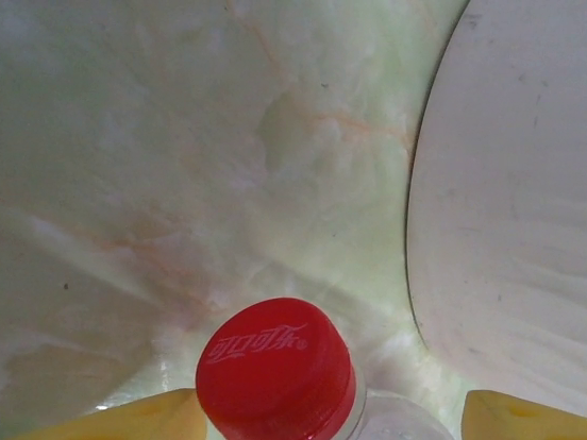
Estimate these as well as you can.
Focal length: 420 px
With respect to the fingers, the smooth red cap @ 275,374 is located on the left.
